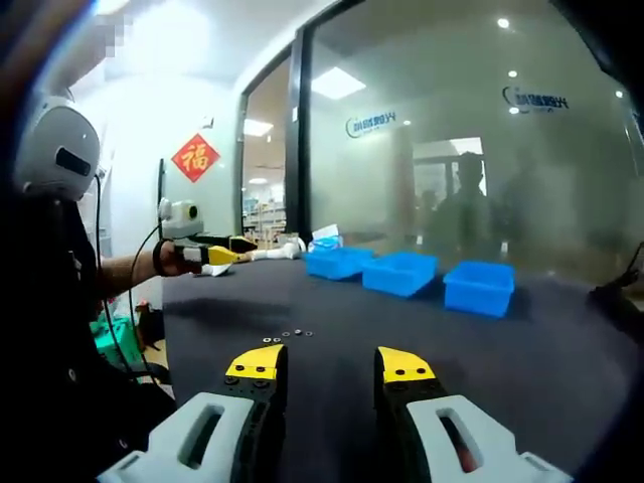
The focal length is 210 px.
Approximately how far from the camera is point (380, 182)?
748 millimetres

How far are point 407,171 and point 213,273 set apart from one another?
0.691m

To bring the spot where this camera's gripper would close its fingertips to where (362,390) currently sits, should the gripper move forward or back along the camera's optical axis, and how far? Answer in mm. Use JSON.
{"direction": "forward", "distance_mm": 27}

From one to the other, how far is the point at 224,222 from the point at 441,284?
5.731ft

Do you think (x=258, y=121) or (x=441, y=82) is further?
(x=258, y=121)

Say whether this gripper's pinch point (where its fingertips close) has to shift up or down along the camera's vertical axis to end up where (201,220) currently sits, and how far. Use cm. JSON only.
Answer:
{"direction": "up", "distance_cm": 10.6}

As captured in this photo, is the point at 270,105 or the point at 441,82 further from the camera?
the point at 270,105

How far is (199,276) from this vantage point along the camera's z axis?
1.753ft

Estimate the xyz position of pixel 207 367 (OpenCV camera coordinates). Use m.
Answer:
(-0.132, 0.128, 0.172)

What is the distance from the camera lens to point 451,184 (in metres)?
0.563

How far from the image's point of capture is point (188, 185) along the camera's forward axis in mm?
1437

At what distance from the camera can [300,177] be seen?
1.022 metres

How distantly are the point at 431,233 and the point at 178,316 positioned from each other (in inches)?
27.66

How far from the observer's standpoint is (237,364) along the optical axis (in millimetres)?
77

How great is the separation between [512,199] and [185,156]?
2.092 metres

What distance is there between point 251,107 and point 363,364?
7.133ft

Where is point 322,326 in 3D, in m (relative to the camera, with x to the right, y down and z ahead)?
(-0.013, 0.108, 0.280)

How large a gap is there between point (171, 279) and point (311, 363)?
1.754 ft

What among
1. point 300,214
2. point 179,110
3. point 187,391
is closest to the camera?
point 187,391

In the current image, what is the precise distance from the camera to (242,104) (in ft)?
5.272

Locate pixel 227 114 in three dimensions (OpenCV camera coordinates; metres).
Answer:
(-0.980, -1.261, 1.539)

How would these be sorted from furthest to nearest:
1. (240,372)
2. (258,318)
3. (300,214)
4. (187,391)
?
(300,214) → (258,318) → (187,391) → (240,372)

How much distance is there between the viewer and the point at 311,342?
240 millimetres

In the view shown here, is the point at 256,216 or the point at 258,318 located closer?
the point at 258,318

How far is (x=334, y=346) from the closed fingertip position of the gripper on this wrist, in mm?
120

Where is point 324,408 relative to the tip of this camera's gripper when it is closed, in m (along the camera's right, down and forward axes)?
(-0.017, 0.074, 0.008)

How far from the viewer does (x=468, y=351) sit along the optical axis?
0.602 ft
